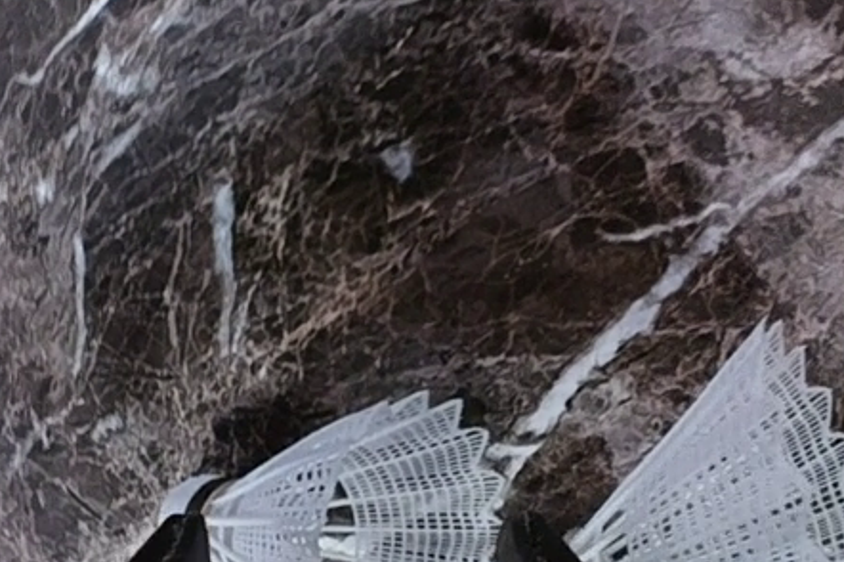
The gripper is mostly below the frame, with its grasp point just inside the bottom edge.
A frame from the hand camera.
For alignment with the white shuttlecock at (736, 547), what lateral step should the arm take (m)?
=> 0.079 m to the right
